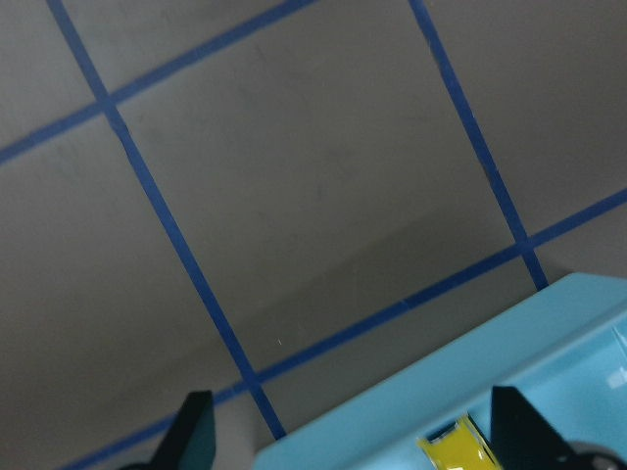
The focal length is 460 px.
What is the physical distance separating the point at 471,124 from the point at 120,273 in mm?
294

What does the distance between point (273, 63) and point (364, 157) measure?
98mm

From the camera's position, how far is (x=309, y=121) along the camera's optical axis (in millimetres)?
344

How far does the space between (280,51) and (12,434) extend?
0.373 meters

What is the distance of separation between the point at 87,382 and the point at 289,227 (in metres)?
0.204

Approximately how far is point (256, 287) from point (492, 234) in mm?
188

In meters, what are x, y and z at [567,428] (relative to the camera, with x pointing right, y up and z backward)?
(0.205, -0.157, -0.368)

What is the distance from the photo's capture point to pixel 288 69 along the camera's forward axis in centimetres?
34.1

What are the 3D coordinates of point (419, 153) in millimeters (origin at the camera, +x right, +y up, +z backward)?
(79, 62, -347)

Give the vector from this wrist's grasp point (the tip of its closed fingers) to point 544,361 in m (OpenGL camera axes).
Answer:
(0.122, -0.017, -0.106)

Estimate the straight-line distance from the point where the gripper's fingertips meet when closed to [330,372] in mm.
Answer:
209

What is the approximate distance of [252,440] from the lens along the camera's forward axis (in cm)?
36.8

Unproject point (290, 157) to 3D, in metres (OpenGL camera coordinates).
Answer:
(-0.019, 0.059, -0.347)

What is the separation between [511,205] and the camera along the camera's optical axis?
1.152ft

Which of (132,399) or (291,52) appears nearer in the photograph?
(291,52)

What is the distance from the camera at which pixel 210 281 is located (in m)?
0.356

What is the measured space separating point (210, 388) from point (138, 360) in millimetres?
61

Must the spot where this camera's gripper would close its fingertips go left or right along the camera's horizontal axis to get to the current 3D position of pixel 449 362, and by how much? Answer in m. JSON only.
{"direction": "right", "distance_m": 0.082}

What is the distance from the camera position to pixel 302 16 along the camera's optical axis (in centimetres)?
33.7

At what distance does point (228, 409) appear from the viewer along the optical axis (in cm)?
36.6

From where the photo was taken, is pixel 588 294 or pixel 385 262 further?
pixel 385 262

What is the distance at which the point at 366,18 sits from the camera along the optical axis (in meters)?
0.337

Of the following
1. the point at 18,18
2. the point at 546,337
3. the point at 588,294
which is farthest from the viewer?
the point at 18,18

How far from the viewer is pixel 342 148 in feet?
1.137

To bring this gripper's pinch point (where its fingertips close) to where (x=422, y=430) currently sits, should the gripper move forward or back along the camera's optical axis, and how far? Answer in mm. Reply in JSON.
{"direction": "forward", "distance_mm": 107}

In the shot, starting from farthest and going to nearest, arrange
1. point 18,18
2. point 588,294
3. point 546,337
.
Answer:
point 18,18, point 588,294, point 546,337

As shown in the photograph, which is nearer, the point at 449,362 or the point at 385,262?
the point at 449,362
